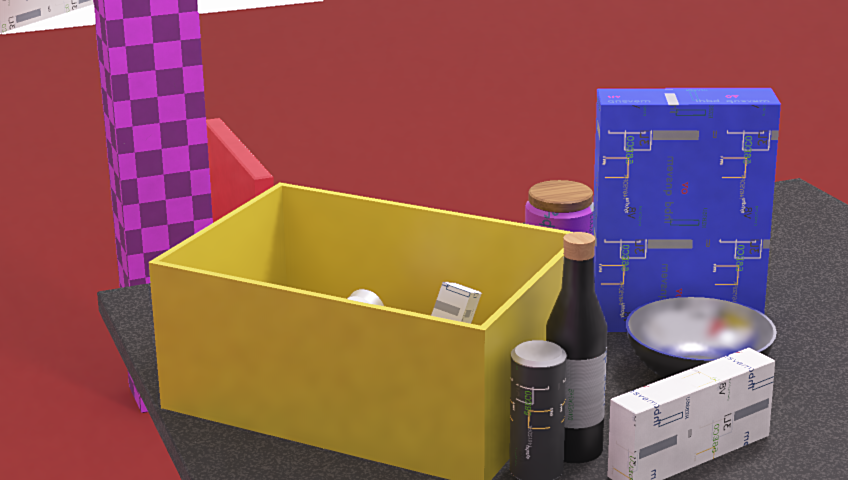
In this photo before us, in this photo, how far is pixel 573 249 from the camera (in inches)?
58.79

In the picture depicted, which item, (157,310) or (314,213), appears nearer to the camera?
(157,310)

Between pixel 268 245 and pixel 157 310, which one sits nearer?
pixel 157 310

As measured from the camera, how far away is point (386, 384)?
1.532m

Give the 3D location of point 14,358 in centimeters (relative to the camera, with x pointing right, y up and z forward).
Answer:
(-88.7, -25.7, 339.3)

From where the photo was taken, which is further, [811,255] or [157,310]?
[811,255]

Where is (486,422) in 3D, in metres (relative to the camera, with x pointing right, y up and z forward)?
(0.060, -0.175, 1.500)

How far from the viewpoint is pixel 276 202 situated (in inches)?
71.52

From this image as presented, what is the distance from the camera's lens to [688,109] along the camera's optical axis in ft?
5.685

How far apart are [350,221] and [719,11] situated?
15.023 feet

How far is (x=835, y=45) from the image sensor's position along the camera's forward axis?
5.644m

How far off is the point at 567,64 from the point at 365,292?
383.8 centimetres

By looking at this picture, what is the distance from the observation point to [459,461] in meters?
1.525

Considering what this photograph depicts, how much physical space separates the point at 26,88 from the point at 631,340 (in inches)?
154.70

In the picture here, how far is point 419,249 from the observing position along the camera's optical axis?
5.796 ft

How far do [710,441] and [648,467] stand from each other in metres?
0.083

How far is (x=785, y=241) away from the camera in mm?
2090
